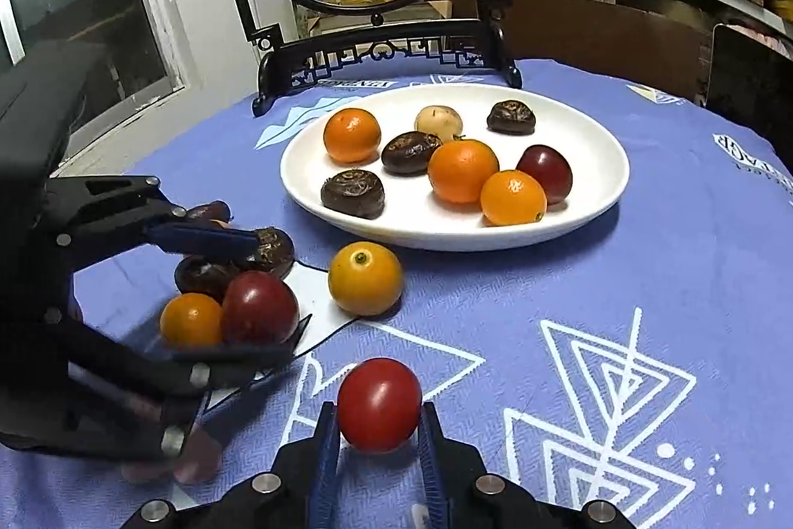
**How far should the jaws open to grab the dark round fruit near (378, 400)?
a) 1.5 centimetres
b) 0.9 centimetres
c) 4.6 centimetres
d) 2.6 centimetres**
d)

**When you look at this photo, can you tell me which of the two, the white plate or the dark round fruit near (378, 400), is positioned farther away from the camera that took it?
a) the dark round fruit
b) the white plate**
b)

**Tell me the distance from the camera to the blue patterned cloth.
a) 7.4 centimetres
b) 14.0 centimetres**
b)

